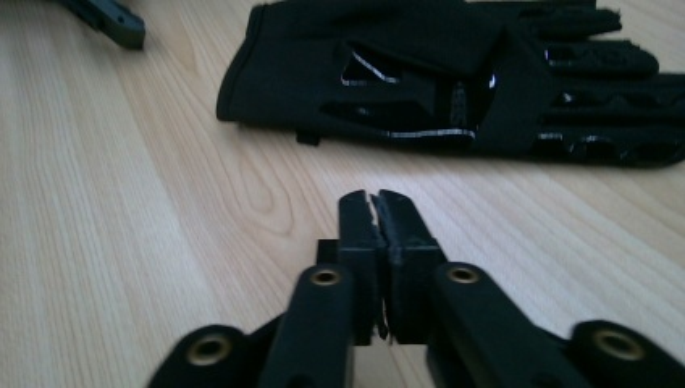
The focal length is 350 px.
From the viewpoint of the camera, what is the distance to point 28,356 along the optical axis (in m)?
0.12

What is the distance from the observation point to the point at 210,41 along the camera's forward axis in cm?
20.7

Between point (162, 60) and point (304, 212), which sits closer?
point (304, 212)

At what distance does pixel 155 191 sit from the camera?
0.15m

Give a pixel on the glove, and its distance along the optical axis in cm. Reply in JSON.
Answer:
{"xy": [451, 73], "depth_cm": 15.6}

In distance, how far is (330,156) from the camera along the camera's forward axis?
0.515 feet

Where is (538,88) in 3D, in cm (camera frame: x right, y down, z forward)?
(8.2, -4.4, 14.6)

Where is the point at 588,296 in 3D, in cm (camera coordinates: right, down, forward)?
(8.5, 3.5, 12.0)

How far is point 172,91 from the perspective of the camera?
0.615 ft

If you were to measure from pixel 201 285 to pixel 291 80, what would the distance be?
0.10m

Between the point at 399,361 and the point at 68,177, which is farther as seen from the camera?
the point at 68,177

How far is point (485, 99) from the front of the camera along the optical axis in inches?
5.84

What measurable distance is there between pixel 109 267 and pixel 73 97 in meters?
0.11

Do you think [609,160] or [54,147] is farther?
[54,147]

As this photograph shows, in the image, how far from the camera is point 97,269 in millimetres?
139

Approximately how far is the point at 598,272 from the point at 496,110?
7.1cm

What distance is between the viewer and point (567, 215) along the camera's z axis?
134 millimetres

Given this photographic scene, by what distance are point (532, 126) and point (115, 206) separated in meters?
0.18
